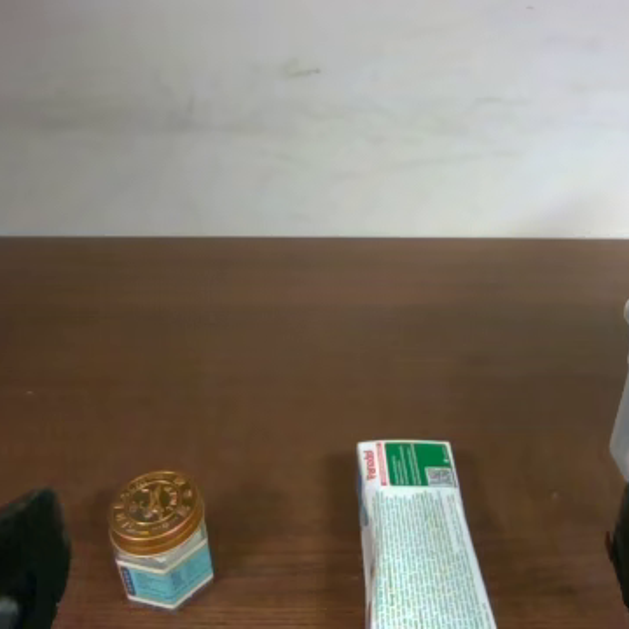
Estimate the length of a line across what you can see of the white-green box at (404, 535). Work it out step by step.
Physical size ≈ 4.8 cm
Edges: (363, 538), (469, 532)
Size in the image = sqrt((469 - 363)^2 + (538 - 532)^2) = 106 px
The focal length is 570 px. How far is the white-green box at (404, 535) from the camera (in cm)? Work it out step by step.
Distance = focal length * physical size / size in the image = 570 * 4.8 / 106 = 25.8 cm
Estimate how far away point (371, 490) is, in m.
0.280
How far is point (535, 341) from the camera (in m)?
0.451
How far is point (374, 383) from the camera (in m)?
0.403
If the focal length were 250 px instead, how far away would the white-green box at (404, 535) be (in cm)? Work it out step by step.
Distance = focal length * physical size / size in the image = 250 * 4.8 / 106 = 11.3 cm
